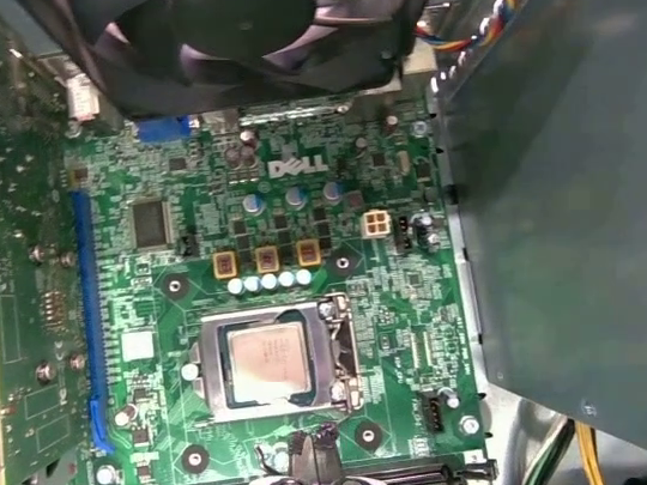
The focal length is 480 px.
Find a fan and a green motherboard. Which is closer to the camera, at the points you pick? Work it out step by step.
Fan: pixel (177, 37), depth ≈ 12.5 cm
Green motherboard: pixel (262, 238), depth ≈ 21.3 cm
Depths: 12.5 < 21.3
Closer: fan
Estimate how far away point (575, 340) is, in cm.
14.2
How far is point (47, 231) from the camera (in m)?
0.178
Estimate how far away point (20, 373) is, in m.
0.149
